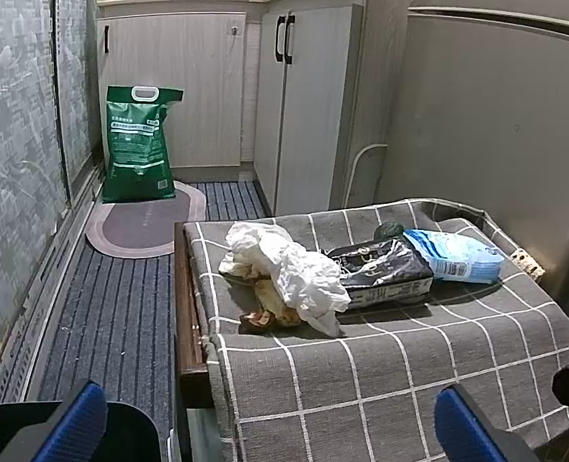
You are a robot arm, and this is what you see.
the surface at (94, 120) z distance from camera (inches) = 59.0
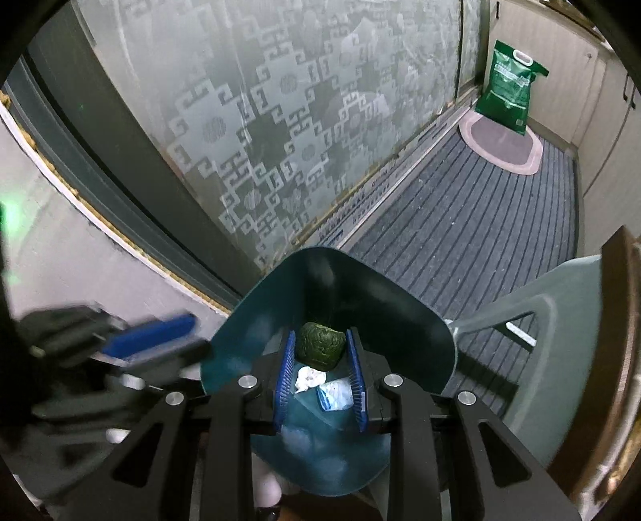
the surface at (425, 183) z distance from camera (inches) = 25.6
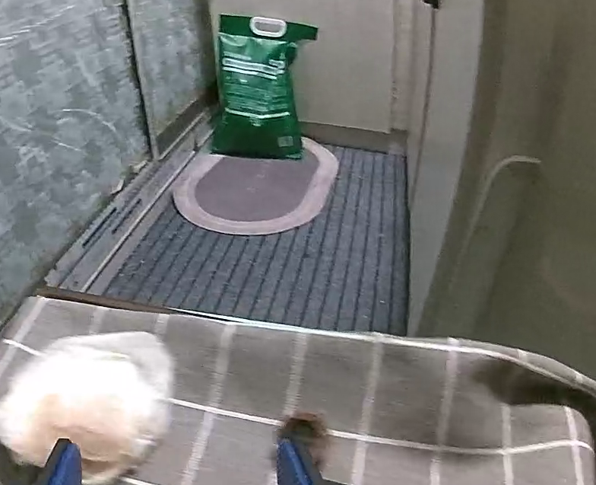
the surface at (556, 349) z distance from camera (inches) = 14.0
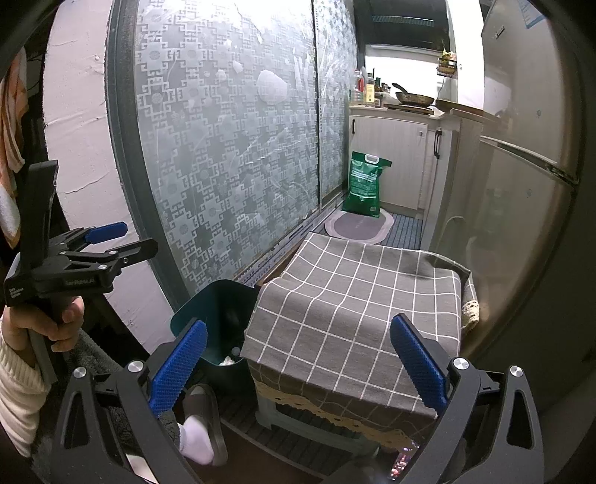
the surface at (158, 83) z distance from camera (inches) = 13.6
